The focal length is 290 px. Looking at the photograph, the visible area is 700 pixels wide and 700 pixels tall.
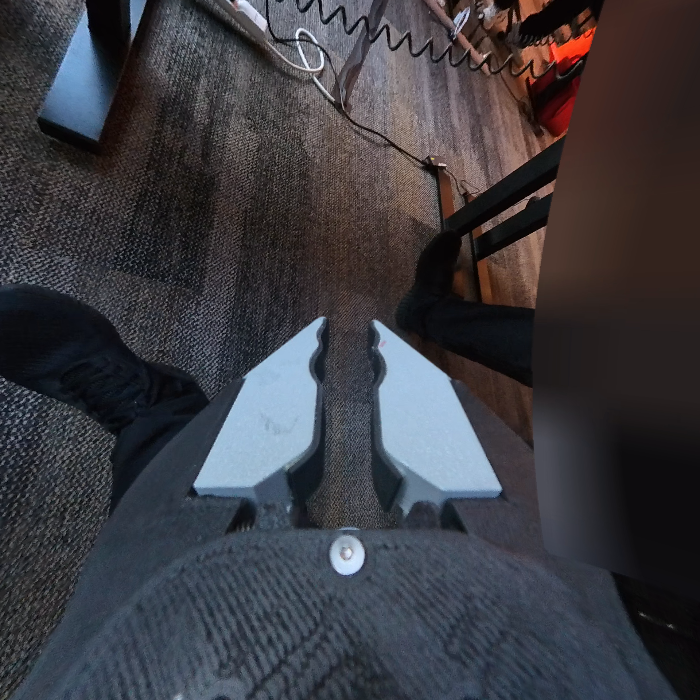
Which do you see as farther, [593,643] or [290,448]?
[290,448]

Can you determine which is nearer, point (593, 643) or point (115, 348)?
point (593, 643)

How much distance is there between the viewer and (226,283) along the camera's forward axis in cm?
61.3

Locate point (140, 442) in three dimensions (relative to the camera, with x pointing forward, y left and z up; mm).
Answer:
(294, 209, -93)

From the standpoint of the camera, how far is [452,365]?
1.003 meters

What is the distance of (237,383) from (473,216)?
1.157 meters

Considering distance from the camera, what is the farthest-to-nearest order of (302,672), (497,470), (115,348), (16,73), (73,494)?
(16,73) > (73,494) > (115,348) > (497,470) > (302,672)

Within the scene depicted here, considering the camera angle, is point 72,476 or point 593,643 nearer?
point 593,643

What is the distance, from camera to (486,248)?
118.4cm

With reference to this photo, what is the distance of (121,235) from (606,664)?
69.8cm

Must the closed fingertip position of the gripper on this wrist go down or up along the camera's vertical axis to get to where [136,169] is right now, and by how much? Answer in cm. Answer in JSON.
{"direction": "up", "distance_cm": 32.9}

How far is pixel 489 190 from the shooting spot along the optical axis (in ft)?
3.259

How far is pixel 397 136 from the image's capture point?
1.119 metres

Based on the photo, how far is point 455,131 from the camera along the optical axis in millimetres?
1432

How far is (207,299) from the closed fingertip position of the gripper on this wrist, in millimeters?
522

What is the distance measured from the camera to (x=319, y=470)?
0.074 meters

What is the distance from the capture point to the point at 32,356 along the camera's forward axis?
9.95 inches

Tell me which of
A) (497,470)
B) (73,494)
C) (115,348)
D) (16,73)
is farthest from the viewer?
(16,73)

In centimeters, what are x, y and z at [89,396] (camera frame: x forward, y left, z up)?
(29.0, 25.7, -4.6)

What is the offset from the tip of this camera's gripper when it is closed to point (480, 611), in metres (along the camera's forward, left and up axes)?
(-0.109, -0.020, -0.054)

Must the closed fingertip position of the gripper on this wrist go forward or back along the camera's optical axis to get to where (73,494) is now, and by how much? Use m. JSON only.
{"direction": "forward", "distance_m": 0.265}

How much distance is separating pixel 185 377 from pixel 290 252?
413 millimetres

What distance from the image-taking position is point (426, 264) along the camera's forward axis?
89.7 cm

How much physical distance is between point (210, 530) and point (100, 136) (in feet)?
2.408

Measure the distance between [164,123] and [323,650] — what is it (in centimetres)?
86.0

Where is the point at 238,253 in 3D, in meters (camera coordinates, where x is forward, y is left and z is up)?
(0.642, 0.243, 0.210)

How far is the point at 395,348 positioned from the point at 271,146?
0.865 metres
